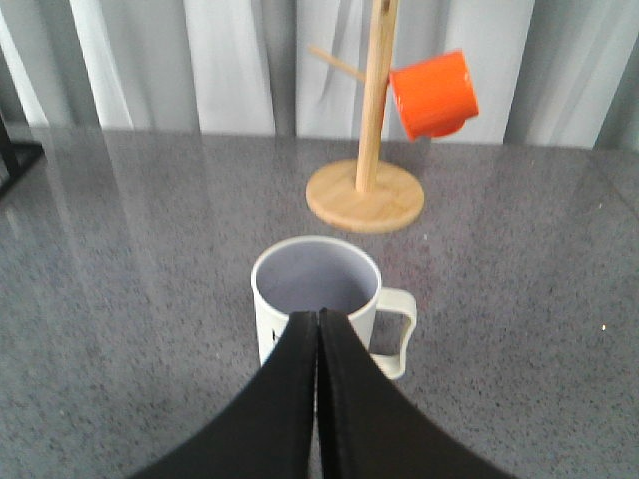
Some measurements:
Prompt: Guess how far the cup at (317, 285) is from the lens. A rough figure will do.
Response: 0.37 metres.

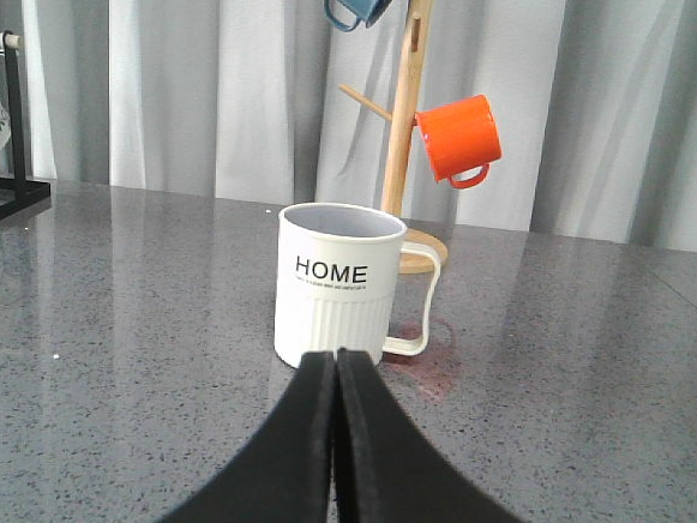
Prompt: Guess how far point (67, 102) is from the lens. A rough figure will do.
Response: 0.75 metres.

